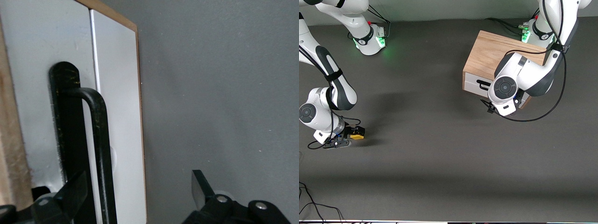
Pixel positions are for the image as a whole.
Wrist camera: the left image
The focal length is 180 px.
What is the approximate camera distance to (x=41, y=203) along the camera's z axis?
0.337 feet

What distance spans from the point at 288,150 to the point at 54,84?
28.9 cm

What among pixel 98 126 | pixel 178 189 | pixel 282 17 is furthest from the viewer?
pixel 178 189

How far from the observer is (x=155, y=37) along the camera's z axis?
271 millimetres

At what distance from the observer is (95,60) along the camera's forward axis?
180mm

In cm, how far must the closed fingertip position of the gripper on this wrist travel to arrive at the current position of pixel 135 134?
11.7

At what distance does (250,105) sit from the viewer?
248 mm

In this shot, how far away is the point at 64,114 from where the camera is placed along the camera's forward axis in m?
0.142

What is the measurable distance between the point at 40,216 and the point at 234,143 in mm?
249

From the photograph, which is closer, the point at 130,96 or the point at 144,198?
the point at 130,96

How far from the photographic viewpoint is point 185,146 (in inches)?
11.41

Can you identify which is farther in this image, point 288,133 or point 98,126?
point 288,133

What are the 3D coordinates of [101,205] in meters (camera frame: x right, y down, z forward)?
(-0.041, 0.076, 0.150)

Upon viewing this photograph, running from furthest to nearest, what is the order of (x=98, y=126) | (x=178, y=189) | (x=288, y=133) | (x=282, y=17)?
1. (x=178, y=189)
2. (x=288, y=133)
3. (x=282, y=17)
4. (x=98, y=126)

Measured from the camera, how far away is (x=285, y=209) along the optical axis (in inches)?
10.21

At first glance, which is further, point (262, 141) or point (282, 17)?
point (262, 141)

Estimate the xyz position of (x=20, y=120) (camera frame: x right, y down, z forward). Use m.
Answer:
(-0.081, 0.004, 0.112)

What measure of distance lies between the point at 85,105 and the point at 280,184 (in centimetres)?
28.2

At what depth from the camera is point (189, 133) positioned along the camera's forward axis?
28.4 cm

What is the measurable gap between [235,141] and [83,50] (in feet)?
0.761

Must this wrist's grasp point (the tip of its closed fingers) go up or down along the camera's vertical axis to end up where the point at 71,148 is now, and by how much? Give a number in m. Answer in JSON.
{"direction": "up", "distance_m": 0.034}

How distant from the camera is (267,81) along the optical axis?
236 millimetres

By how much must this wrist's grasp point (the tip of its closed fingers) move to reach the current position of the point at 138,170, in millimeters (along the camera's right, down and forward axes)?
(-10, 29, 125)

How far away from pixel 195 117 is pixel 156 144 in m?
0.080

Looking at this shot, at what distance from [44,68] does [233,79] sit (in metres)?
0.225

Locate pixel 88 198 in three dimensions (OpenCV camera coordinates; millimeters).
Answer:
(-59, 80, 169)

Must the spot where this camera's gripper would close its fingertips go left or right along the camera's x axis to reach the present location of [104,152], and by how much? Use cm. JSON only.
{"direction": "left", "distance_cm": 2.7}
